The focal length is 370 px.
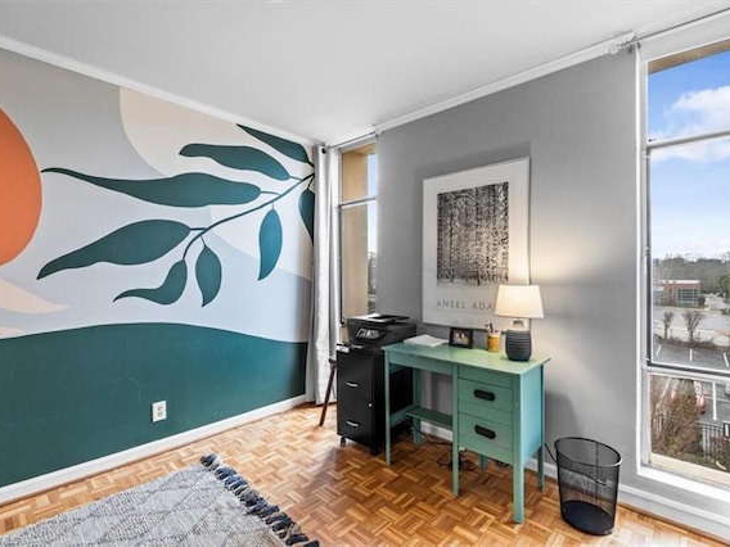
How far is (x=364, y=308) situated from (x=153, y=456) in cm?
205

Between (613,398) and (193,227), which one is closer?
(613,398)

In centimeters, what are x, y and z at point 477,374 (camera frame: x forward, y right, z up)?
(210, 64, -57)

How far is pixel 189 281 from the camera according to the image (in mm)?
2897

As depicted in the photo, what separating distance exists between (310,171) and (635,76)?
8.74ft

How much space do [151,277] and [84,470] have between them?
1.27 metres

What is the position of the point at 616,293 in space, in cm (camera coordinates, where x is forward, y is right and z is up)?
(207, 142, -11)

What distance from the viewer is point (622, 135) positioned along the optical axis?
2036 mm

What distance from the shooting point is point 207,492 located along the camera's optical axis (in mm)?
2207

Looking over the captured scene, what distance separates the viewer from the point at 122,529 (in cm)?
189

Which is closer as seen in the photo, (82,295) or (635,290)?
(635,290)

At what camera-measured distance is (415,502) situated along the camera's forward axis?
82.2 inches

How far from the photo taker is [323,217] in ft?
12.1

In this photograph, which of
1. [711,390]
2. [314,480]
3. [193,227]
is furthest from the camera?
[193,227]

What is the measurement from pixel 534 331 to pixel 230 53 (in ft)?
8.40

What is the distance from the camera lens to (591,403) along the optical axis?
2150 mm

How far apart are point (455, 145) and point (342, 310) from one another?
6.54 feet

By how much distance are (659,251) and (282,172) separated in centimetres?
294

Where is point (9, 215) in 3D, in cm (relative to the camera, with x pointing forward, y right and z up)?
(217, -201, 33)

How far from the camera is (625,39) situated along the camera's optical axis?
2.00m

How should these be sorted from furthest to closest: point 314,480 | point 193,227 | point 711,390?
point 193,227 > point 314,480 > point 711,390

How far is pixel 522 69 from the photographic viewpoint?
94.1 inches
